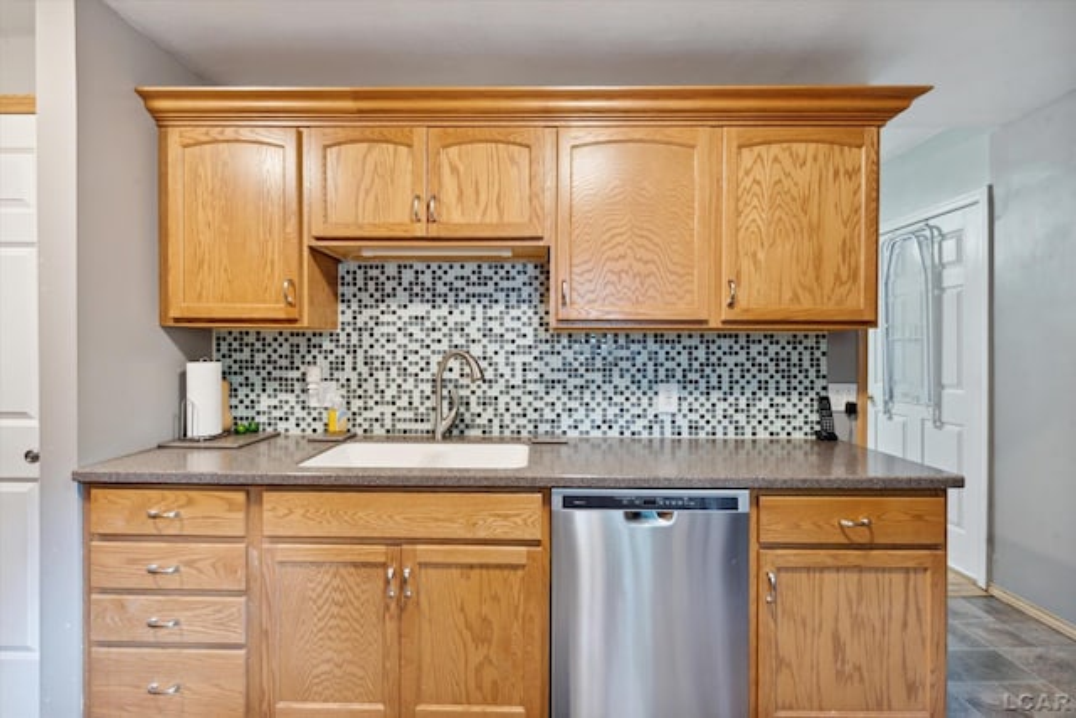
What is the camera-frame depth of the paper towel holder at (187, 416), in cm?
225.1
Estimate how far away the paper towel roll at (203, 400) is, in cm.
223.8
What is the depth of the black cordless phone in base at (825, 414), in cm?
242.2
